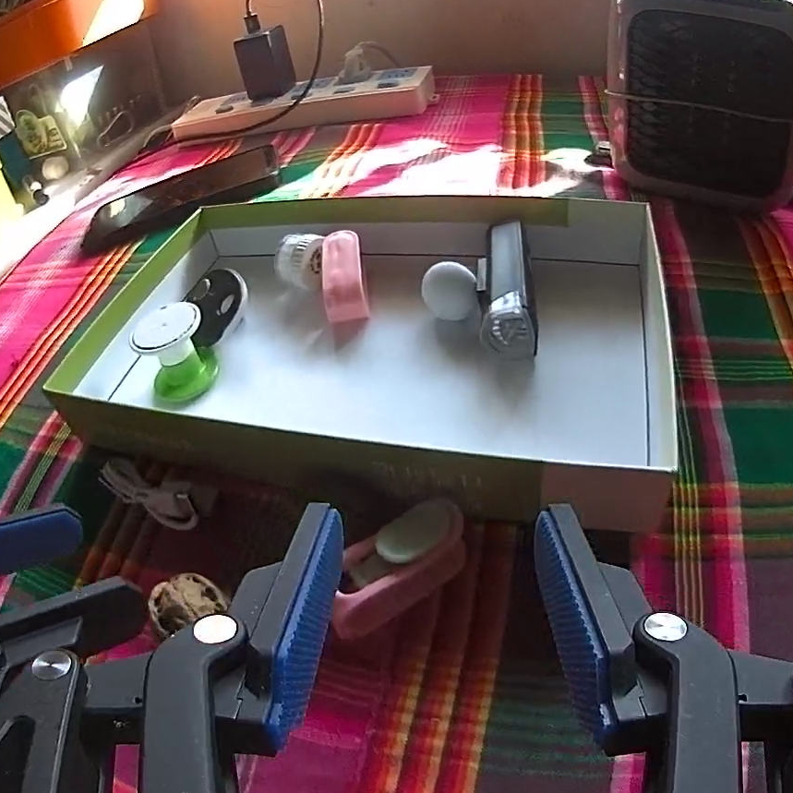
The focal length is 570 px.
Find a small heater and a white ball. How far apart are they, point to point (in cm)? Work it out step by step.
Small heater: at (712, 63), depth: about 23.7 cm
White ball: at (450, 288), depth: about 23.9 cm
Offset across the image: about 18.6 cm
Depth offset = 23.9 - 23.7 = 0.2 cm
Total distance = sqrt(offset across the image^2 + depth offset^2) = sqrt(18.6^2 + 0.2^2) = 18.6 cm
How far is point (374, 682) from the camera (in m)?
0.149
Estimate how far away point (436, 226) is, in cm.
27.5
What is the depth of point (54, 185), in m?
0.516
